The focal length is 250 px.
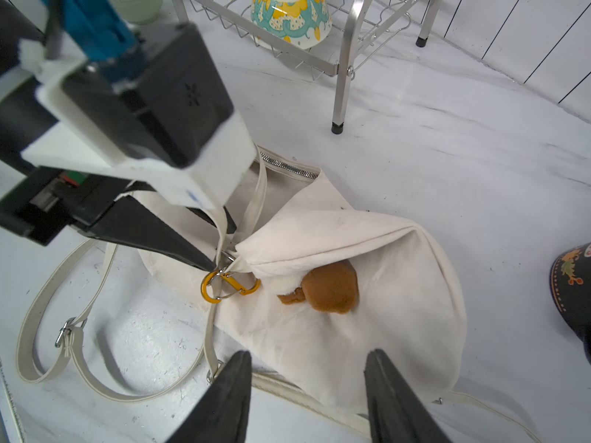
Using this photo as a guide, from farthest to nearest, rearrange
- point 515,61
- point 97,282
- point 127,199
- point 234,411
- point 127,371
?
point 515,61 > point 97,282 > point 127,371 > point 127,199 > point 234,411

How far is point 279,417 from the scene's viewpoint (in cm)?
22.0

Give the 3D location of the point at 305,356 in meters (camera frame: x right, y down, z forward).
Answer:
(0.010, 0.110, 0.216)

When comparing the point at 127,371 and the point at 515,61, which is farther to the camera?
the point at 515,61

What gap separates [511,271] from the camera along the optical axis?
0.253m

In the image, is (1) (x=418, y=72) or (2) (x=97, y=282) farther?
(1) (x=418, y=72)

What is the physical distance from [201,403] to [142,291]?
24.8 centimetres

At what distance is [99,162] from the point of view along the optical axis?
3.48 inches

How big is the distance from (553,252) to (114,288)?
0.481m

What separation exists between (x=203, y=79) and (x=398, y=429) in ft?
0.341

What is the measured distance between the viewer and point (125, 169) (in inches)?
3.34

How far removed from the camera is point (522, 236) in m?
0.266

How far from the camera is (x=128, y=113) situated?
64mm

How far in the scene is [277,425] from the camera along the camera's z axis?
8.60 inches

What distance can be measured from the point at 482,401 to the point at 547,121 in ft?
1.158

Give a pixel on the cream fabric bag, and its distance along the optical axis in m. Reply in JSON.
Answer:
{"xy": [347, 249], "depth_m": 0.176}

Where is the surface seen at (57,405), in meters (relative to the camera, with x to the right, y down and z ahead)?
(-0.216, 0.157, 0.238)

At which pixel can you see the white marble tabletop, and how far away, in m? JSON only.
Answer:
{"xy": [463, 172], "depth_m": 0.303}

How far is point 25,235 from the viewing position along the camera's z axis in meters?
0.104
